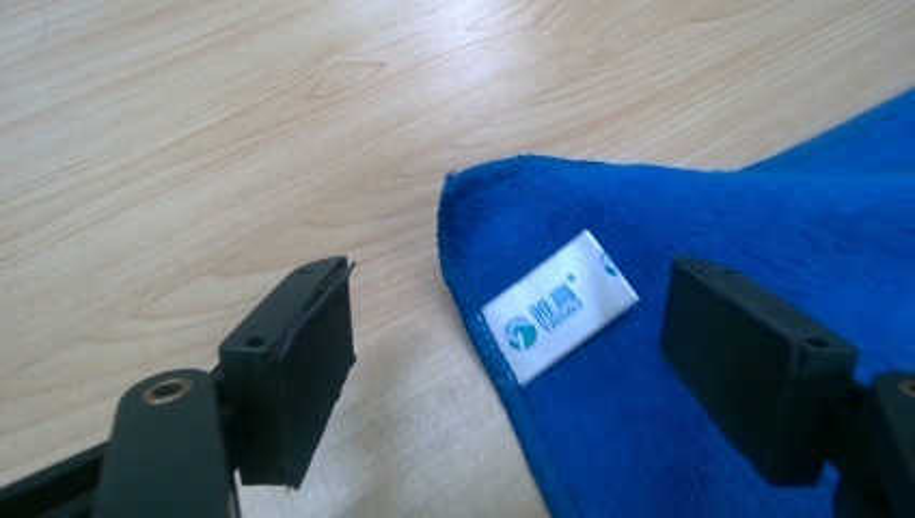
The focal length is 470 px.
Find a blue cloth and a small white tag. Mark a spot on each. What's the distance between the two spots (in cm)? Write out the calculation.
Blue cloth: at (806, 221), depth ≈ 13.4 cm
Small white tag: at (566, 298), depth ≈ 12.7 cm
Gap in the image plane ≈ 7.4 cm
Depth gap = 13.4 - 12.7 = 0.7 cm
Total distance = √(gap in the image plane² + depth gap²) = √(7.4² + 0.7²) = 7.4 cm
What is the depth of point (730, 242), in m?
0.12
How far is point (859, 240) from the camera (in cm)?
13.1
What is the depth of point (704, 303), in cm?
8.4
